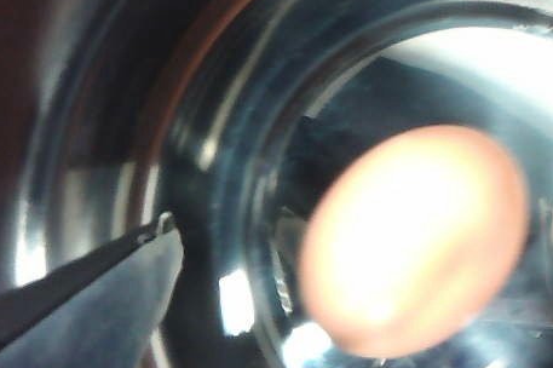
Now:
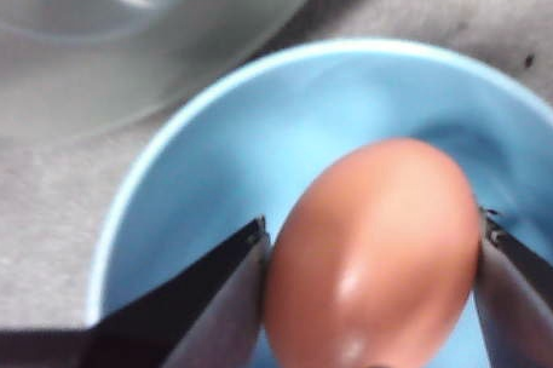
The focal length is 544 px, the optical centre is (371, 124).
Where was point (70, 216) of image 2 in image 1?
out of view
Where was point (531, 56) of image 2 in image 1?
out of view
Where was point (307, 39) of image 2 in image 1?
out of view
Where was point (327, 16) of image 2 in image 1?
out of view
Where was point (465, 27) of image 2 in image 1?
out of view
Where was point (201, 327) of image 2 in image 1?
on the gripper
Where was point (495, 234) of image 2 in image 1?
on the gripper
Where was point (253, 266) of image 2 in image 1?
on the gripper
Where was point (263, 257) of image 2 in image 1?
on the gripper
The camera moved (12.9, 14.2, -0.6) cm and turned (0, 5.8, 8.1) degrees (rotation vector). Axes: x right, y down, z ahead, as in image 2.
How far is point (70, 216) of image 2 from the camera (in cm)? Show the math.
Match in image 1: out of view, so can't triangulate
Depth by eye ≈ 18.2 cm
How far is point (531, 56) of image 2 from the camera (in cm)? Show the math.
Match in image 1: out of view, so can't triangulate
Depth by eye ≈ 17.5 cm
